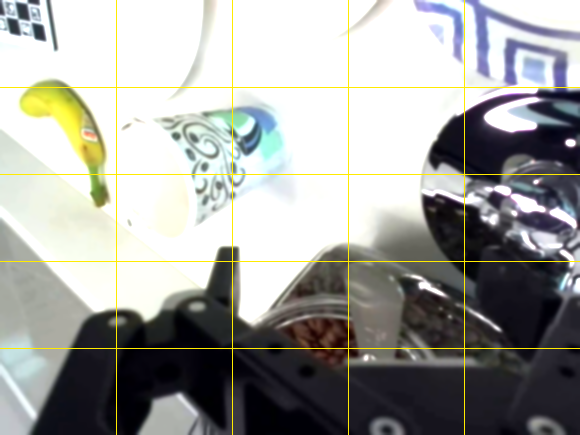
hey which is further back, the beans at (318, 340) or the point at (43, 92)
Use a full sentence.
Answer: Looking at the beans at (318, 340) and the point at (43, 92), the one further back is the point at (43, 92).
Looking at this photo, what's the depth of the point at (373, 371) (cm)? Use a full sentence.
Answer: The point at (373, 371) is at a depth of 9.4 centimeters.
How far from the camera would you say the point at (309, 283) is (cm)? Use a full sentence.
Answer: Measured from the camera, the point at (309, 283) is 25.5 centimeters away.
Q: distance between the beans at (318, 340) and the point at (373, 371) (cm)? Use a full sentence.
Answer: Measured in 3D, the distance from the beans at (318, 340) to the point at (373, 371) is 16.9 centimeters.
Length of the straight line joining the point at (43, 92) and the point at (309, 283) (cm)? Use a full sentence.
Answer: The point at (43, 92) and the point at (309, 283) sit about 46.4 centimeters from each other.
